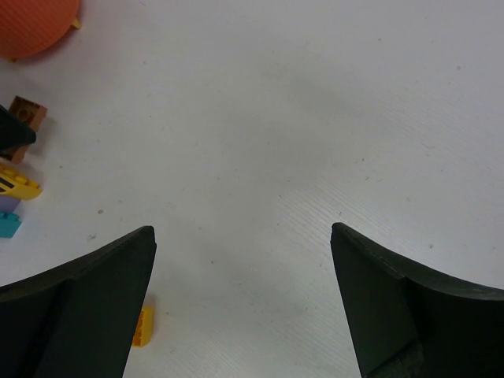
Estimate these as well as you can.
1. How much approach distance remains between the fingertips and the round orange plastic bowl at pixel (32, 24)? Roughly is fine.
approx. 254 mm
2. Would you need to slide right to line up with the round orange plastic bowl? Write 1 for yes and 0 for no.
0
